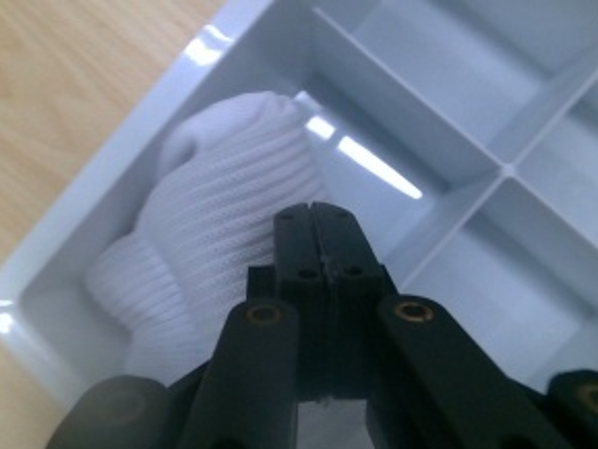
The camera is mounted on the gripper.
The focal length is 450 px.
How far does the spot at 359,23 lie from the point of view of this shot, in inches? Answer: 7.3in
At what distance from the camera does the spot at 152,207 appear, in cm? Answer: 12.6cm
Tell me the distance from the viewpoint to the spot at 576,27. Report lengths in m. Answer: 0.153m
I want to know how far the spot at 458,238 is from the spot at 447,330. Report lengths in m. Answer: 0.125m
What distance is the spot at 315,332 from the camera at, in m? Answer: 0.078m
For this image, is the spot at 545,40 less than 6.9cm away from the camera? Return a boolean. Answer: False
